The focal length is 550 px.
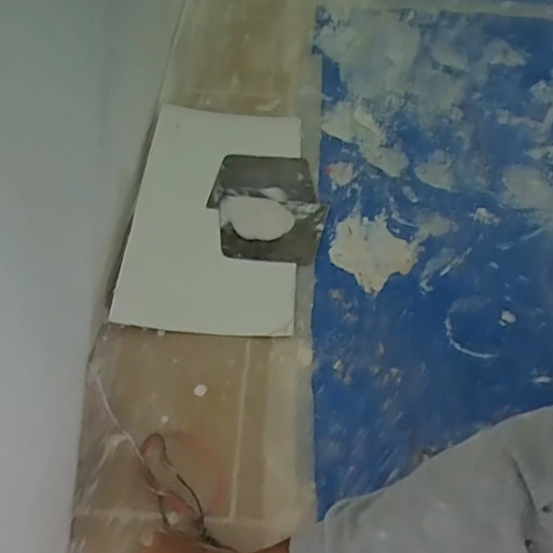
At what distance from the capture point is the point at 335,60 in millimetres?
895

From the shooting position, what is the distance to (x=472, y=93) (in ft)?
2.888

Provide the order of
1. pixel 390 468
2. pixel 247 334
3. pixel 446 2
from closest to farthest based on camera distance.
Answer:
1. pixel 390 468
2. pixel 247 334
3. pixel 446 2

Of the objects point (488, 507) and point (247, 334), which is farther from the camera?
point (247, 334)

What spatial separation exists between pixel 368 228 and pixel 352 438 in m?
0.278

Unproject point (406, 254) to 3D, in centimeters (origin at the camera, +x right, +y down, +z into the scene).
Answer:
(16.5, -2.7, 70.0)

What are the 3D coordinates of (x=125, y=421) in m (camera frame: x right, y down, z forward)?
(-0.157, 0.150, 0.570)

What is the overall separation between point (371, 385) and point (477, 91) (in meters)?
0.552

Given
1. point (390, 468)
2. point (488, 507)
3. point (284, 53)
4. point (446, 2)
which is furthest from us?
point (446, 2)

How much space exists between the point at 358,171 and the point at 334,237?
0.121 meters

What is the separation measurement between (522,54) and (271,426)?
30.70 inches

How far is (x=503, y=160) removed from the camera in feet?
2.598

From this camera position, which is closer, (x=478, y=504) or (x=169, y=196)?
(x=478, y=504)

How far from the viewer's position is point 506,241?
71.0 centimetres

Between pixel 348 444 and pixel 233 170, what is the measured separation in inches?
15.70

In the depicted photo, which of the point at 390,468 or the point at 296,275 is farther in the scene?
the point at 296,275

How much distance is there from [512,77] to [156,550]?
0.877m

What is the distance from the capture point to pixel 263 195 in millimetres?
735

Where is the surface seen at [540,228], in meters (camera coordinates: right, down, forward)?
(0.351, -0.063, 0.731)

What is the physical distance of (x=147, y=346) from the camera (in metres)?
0.617

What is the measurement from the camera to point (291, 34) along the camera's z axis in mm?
924

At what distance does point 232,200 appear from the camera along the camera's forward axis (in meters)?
0.731

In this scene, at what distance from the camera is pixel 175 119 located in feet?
2.599
